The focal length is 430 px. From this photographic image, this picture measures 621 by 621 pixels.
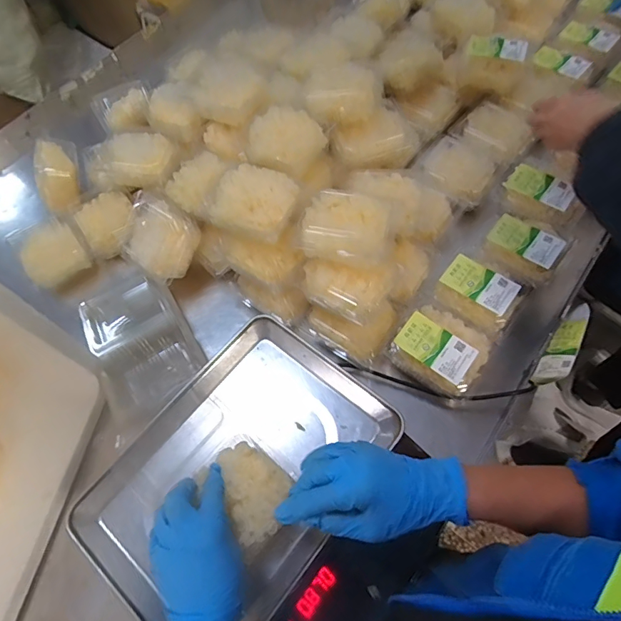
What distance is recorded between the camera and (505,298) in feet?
2.00

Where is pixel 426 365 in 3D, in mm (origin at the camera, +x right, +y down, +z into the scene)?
(153, 72, 570)

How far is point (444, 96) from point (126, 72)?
0.73 meters

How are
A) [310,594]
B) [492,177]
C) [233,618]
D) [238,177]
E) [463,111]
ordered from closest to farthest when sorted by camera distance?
[233,618] < [310,594] < [238,177] < [492,177] < [463,111]

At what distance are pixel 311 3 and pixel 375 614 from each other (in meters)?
1.23

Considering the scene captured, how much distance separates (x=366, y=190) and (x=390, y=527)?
18.44 inches

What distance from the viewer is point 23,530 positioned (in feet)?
1.83

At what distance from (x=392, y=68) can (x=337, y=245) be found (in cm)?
42.0

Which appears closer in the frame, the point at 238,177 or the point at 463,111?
the point at 238,177

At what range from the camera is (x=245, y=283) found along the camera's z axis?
26.21 inches

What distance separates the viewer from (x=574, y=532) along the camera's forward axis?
0.36 m

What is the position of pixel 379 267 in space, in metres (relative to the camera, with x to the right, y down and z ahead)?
(0.093, -0.059, 0.585)

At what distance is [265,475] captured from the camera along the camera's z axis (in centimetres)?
45.2

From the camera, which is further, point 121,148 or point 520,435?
point 520,435

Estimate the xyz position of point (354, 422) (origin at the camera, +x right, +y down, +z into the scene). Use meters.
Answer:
(0.051, 0.131, 0.505)

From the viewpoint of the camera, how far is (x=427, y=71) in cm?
79.2

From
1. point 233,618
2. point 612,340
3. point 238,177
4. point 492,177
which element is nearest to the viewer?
point 233,618

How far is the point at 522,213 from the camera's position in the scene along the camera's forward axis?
0.69 metres

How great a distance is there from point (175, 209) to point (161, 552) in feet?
1.58

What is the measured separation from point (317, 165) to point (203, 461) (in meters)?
0.46

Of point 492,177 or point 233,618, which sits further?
point 492,177

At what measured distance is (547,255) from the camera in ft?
2.08

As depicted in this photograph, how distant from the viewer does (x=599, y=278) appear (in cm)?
111.1
